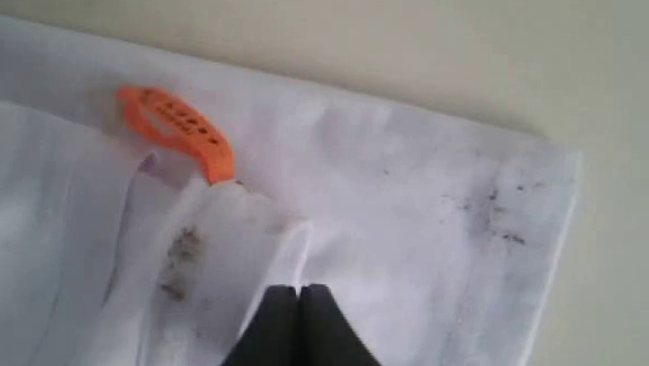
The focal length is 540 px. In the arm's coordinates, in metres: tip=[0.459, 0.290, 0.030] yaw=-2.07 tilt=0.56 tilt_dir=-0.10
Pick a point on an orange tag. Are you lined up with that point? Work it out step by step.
Orange tag: pixel (155, 113)
Going straight down, the gripper lands at: (331, 309)
Offset right in the image ~ -0.056 m
Offset up in the image ~ 0.061 m
Image right, in the arm's axes = (cos(yaw), sin(yaw)) = (cos(-2.07), sin(-2.07)) = (-0.479, -0.878)
Image up, in the arm's axes = (-sin(yaw), cos(yaw)) = (0.878, -0.479)
Move = offset right * image right + offset up * image up = -0.056 * (-0.479, -0.878) + 0.061 * (0.878, -0.479) = (0.080, 0.020) m
Target = tip + move = (0.459, 0.290) + (0.080, 0.020) = (0.539, 0.310) m
Distance to move = sqrt(0.080**2 + 0.020**2) = 0.082 m
Lined up (within 0.02 m)? 0.082 >= 0.02, so no
